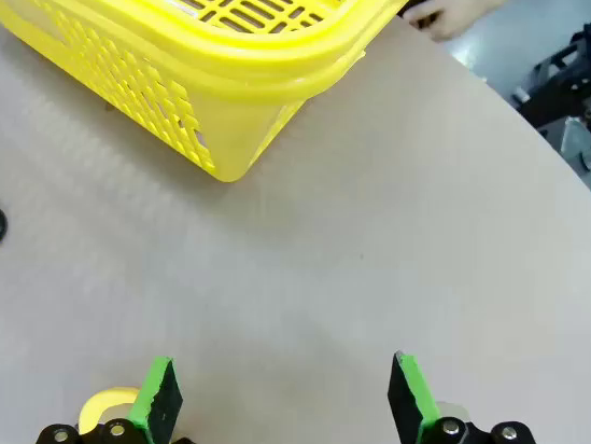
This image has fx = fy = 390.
[request] How far from the camera would you say the surface at (100, 225) is?
a. 24.4 cm
b. 13.1 cm
c. 7.0 cm
[reply] a.
[request] Need to know if the surface at (150, 135) is further from the camera than the surface at (563, 36).
a. No
b. Yes
[reply] a.
[request] Depth of the surface at (333, 305) from the viewer?
a. 66.9 cm
b. 25.8 cm
c. 41.6 cm
d. 16.0 cm
[reply] b.
[request] How much distance lies between the surface at (100, 225) and the surface at (333, 305), point to point?
a. 16.8 cm
b. 32.2 cm
[reply] a.
[request] Depth estimate for the surface at (399, 19), please.
a. 33.5 cm
b. 65.7 cm
[reply] a.
[request] From the camera, how far is the surface at (112, 294)?
a. 11.6 cm
b. 23.4 cm
c. 16.5 cm
[reply] b.
